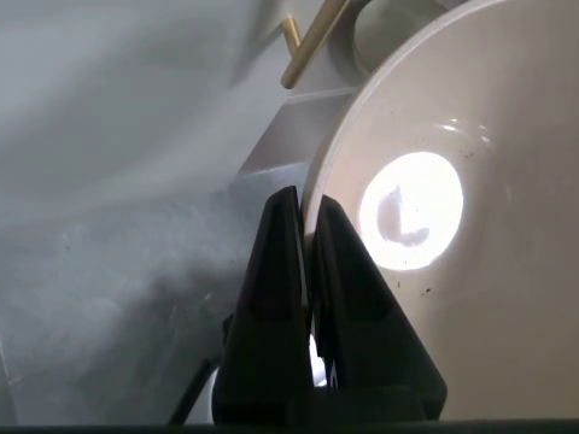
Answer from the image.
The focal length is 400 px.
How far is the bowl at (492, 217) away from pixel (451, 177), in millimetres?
25 millimetres
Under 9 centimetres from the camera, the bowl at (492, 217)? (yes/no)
no
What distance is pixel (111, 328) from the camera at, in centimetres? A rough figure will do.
68 centimetres
